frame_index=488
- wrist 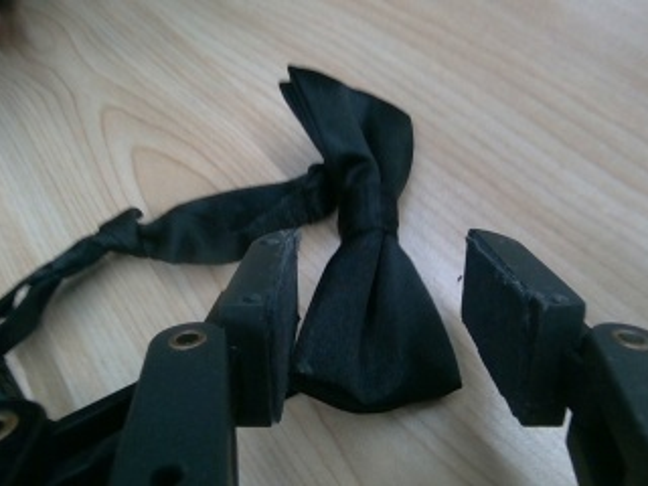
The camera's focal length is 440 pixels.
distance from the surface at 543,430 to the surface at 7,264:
6.5 inches.
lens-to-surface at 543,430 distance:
4.0 inches.
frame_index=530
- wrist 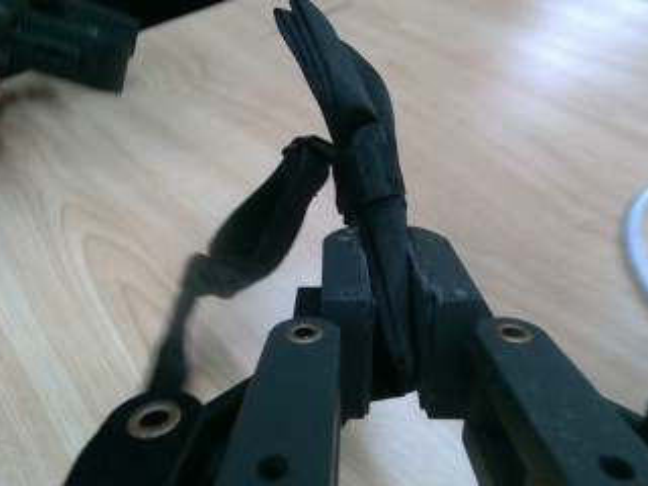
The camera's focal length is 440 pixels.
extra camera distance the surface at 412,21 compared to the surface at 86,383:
7.1 inches.
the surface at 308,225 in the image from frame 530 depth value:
8.5 inches.
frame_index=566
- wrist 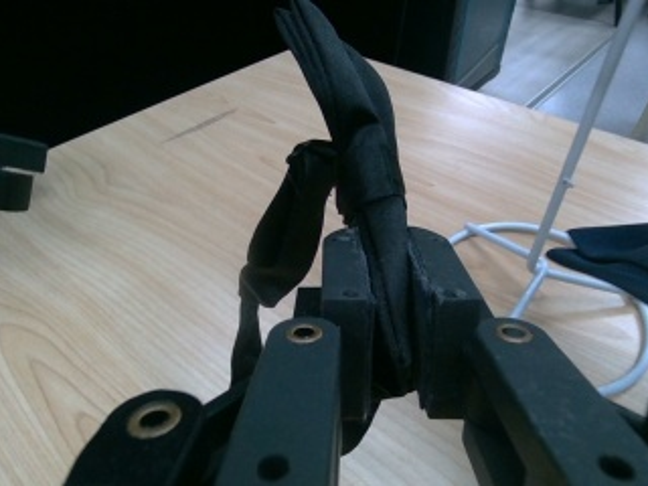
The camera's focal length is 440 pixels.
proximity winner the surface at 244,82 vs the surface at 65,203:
The surface at 65,203.
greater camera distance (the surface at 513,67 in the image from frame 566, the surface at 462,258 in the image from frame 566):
The surface at 513,67 in the image from frame 566.
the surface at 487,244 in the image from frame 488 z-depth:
3.5 inches.
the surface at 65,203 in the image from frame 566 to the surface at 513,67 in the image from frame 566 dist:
85.7 inches.
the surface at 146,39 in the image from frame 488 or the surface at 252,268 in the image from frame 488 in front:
The surface at 252,268 in the image from frame 488.
